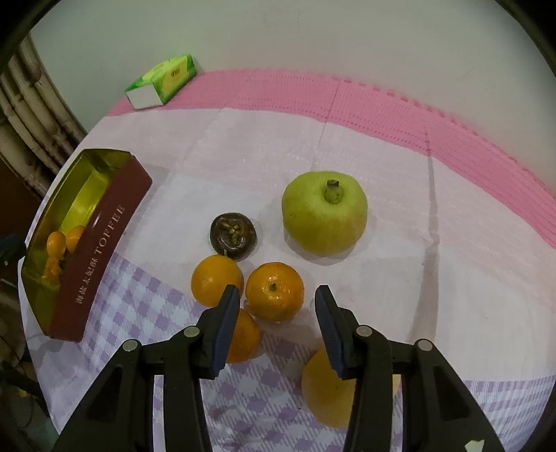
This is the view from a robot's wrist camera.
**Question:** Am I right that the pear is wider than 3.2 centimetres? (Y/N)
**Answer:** Y

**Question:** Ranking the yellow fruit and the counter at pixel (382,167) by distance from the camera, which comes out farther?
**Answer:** the counter

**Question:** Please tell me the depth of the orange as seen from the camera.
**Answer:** around 13 centimetres

